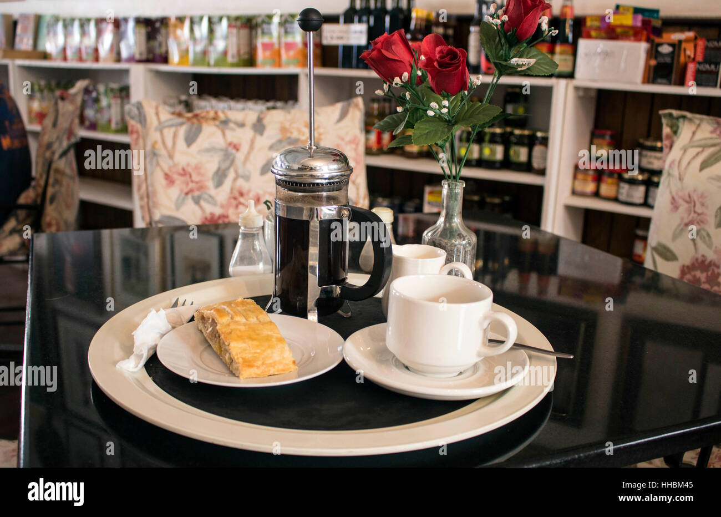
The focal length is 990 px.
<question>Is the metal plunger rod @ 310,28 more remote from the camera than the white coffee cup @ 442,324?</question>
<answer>Yep</answer>
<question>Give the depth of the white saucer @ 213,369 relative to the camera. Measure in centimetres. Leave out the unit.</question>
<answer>83.6</answer>
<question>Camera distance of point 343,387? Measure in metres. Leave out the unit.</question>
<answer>0.834</answer>
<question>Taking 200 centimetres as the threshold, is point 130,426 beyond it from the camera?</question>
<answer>Nope</answer>
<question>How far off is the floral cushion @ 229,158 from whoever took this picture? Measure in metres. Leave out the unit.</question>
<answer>1.631</answer>
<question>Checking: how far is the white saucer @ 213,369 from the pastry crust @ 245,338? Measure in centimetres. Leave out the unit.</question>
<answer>3.7</answer>
